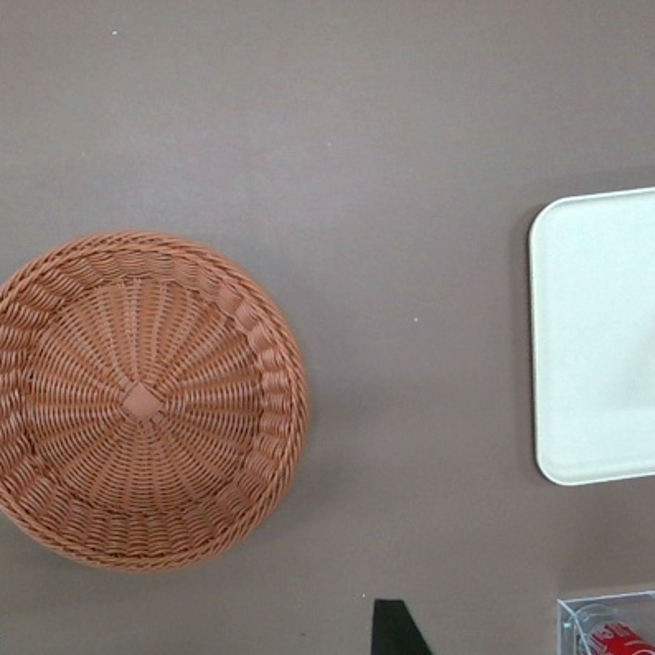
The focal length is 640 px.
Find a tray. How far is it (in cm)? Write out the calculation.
Position in the image: (616, 256)
Edge pixels: (644, 188), (652, 473)
Apparent span = √((652 − 644)² + (473 − 188)²) = 285 px
Physical span ≈ 26.5 cm
Depth = focal length × physical span / apparent span = 640 × 26.5 / 285 = 59.5 cm
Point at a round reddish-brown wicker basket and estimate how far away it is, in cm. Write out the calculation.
Position in the image: (136, 378)
Edge pixels: (134, 233), (134, 570)
Apparent span = 570 − 233 = 337 px
Physical span ≈ 28.7 cm
Depth = focal length × physical span / apparent span = 640 × 28.7 / 337 = 54.5 cm
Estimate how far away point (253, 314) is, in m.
0.54
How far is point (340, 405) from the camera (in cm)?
59.7
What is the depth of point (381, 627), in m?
0.14
